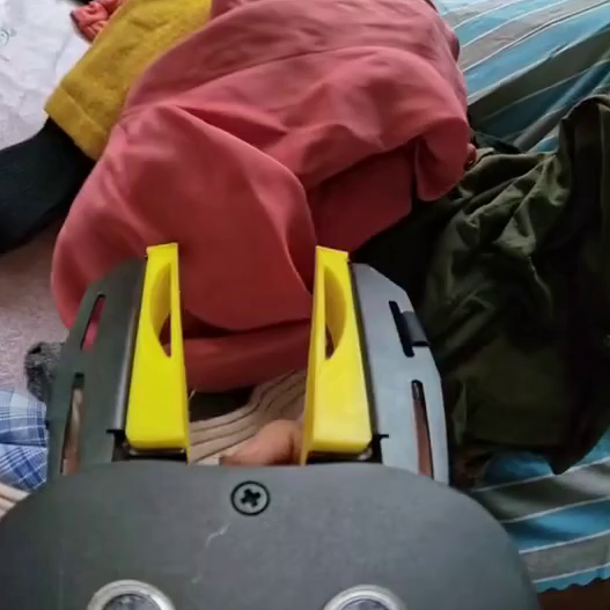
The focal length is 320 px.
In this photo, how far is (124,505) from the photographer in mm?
43

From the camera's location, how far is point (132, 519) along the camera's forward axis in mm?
42

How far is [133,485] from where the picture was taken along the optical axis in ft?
0.15

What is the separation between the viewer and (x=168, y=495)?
0.152ft

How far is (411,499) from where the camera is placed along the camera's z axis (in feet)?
0.17

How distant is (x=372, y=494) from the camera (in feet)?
0.17

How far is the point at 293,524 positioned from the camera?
0.05 meters

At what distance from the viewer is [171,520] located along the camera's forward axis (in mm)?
44
